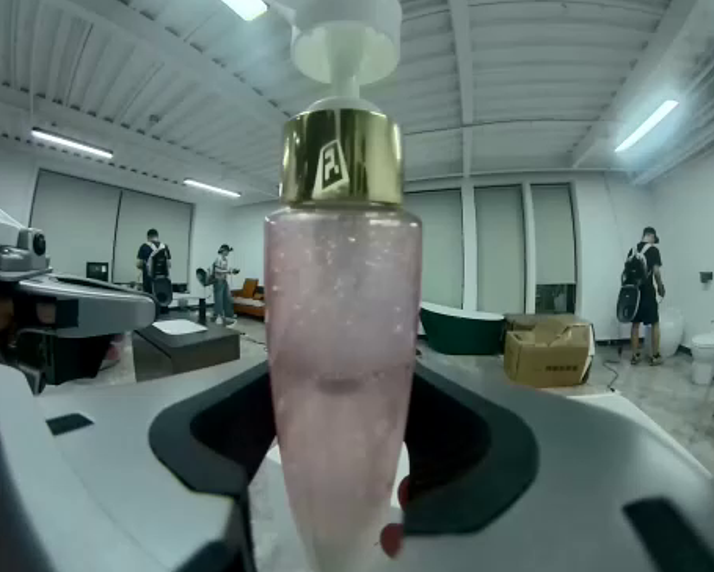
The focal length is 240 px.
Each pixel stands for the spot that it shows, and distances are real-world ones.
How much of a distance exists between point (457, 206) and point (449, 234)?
0.502 m

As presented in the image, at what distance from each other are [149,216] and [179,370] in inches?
198.68

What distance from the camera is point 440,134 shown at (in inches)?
99.85

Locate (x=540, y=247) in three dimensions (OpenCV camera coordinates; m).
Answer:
(2.892, -0.499, 3.201)

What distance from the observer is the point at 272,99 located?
187.0 cm

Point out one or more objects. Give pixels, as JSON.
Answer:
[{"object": "bottle", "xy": [338, 379]}]

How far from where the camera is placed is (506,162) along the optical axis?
300.4cm

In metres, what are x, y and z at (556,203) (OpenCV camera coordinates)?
(3.195, -1.171, 3.004)

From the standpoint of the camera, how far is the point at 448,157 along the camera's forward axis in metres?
3.200

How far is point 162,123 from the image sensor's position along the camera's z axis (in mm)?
1978

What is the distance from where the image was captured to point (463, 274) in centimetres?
369.6

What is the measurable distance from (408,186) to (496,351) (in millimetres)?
3021

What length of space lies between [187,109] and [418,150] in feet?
10.010

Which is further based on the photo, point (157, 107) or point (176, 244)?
point (176, 244)

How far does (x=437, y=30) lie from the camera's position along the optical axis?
1.067 meters

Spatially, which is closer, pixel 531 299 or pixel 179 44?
pixel 179 44

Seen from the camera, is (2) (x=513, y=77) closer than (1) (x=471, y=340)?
Yes

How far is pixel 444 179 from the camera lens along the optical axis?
3659 mm
